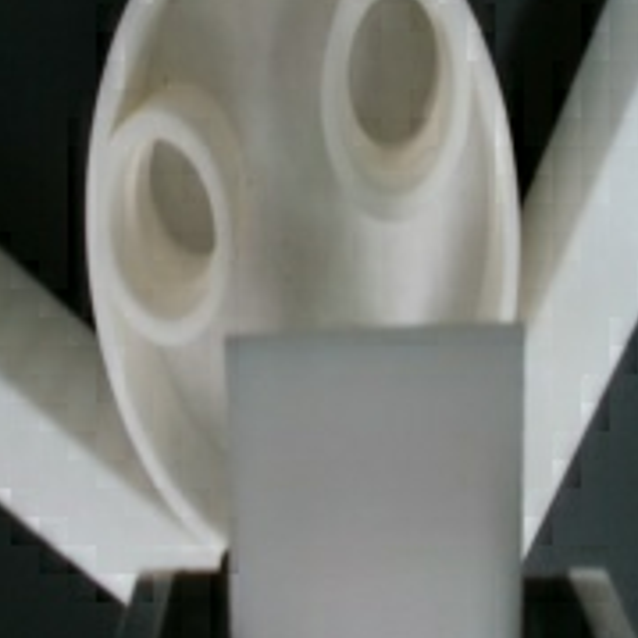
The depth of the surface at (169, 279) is 14.9 cm.
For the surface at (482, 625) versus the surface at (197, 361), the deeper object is the surface at (197, 361).
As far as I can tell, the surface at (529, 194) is 15.3 cm from the camera.
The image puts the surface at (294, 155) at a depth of 14.8 cm.
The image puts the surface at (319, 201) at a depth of 15.0 cm.
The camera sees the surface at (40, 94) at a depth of 15.8 cm.
